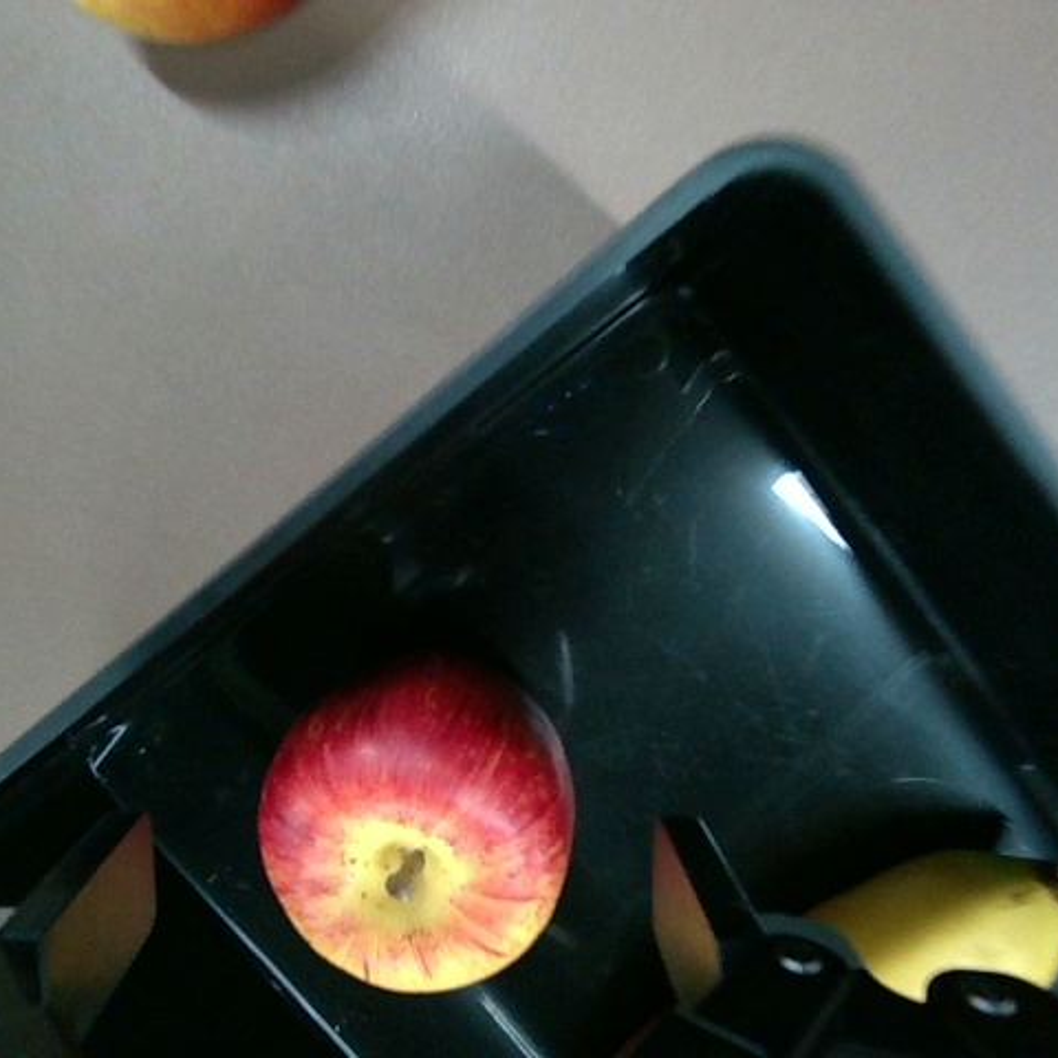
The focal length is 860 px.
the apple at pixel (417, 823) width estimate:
7.0 centimeters
